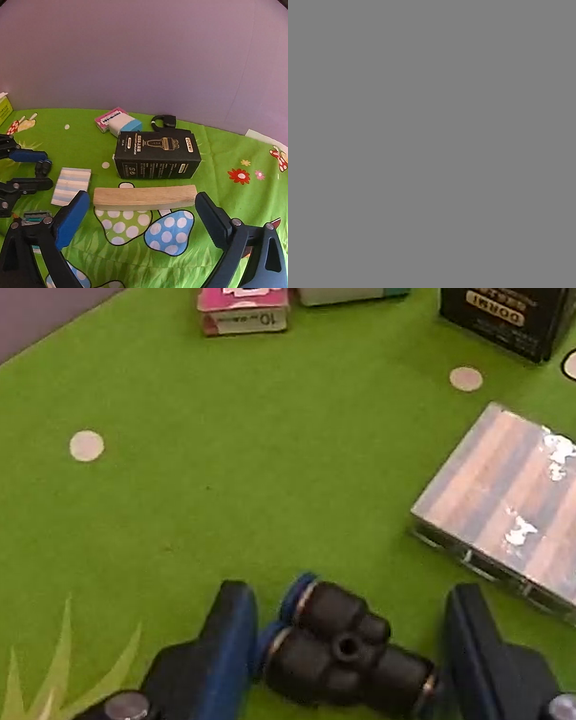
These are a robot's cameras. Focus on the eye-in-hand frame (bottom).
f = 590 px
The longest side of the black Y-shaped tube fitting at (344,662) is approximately 3.3 centimetres.
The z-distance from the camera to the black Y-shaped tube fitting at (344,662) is 11.4 centimetres.
